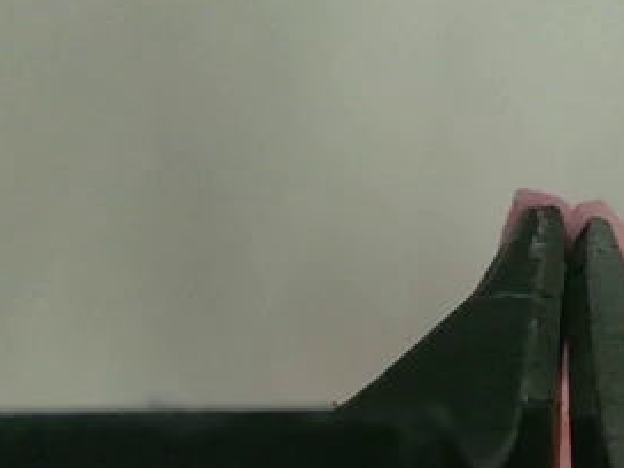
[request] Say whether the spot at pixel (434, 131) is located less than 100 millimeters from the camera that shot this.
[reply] No.
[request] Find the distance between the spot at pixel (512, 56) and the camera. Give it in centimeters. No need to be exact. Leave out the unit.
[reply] 37
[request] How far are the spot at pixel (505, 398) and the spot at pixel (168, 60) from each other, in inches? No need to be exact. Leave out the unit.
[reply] 11
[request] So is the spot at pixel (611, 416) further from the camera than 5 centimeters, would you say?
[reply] Yes.
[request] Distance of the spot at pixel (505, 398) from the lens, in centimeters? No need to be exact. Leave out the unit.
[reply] 8
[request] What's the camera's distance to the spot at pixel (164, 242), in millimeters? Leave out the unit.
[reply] 344
